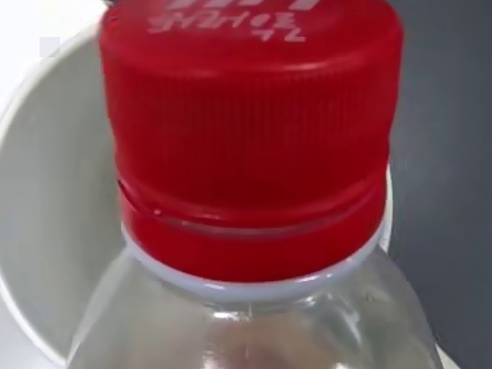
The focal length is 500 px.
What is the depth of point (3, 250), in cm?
25.6
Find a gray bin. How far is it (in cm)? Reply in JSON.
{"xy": [28, 209], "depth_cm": 28.3}
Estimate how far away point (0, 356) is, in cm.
47.0
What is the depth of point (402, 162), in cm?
121.0
